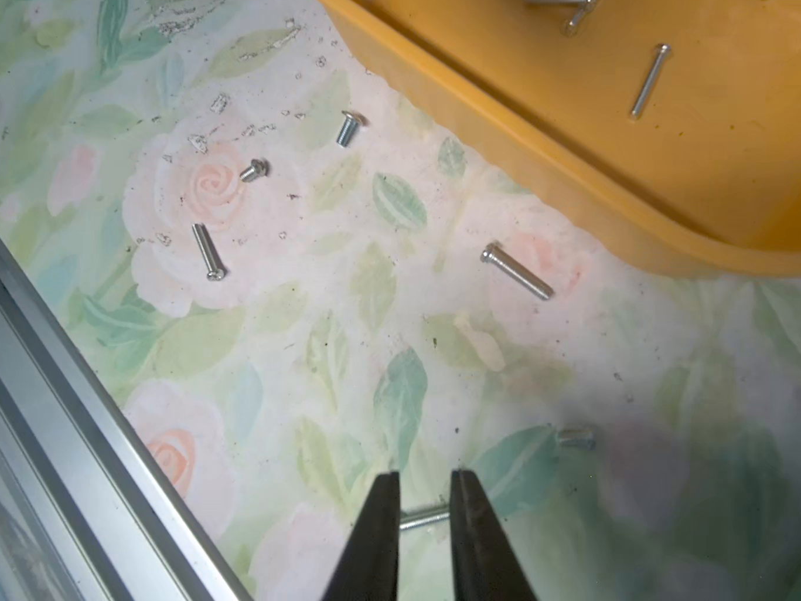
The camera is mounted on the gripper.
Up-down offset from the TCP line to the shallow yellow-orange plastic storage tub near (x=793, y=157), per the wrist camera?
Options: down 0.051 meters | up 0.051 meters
up 0.051 meters
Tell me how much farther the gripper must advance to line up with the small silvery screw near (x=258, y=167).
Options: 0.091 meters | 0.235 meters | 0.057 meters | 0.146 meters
0.146 meters
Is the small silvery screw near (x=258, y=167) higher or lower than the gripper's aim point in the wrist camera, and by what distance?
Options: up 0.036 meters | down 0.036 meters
up 0.036 meters
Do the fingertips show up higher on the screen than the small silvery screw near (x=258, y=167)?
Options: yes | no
no
